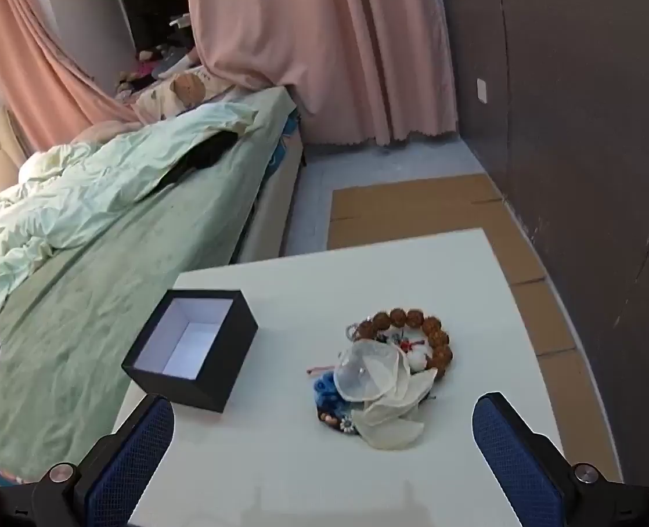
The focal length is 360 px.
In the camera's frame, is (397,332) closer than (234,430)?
No

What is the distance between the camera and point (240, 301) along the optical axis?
36.5 centimetres

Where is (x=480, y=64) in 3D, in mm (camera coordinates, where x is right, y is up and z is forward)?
(607, 795, 1157)

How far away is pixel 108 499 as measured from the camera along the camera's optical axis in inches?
2.25

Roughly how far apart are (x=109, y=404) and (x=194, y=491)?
7.07 inches

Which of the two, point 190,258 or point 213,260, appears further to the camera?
point 213,260

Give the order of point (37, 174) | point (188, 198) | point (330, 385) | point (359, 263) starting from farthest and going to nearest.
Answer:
point (37, 174)
point (188, 198)
point (359, 263)
point (330, 385)

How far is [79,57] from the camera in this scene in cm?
154.6

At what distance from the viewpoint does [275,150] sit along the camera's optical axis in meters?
1.232

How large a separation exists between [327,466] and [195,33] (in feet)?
5.811

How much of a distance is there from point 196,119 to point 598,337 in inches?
46.62

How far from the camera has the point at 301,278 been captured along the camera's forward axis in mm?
451

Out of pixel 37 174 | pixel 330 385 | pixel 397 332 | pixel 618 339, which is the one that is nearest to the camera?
pixel 330 385

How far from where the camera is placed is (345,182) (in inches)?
63.30

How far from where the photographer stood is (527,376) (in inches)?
10.55

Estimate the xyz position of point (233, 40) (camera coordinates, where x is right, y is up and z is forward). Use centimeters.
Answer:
(-40.8, 103.3, 137.9)

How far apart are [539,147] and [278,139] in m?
0.898

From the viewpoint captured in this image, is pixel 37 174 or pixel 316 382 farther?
pixel 37 174

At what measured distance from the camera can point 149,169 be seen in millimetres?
831

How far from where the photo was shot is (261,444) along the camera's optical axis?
11.26 inches

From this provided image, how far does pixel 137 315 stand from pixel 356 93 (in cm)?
150.8

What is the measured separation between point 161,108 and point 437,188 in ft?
5.021

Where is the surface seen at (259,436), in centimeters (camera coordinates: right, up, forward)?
(-5.9, -15.5, 29.3)
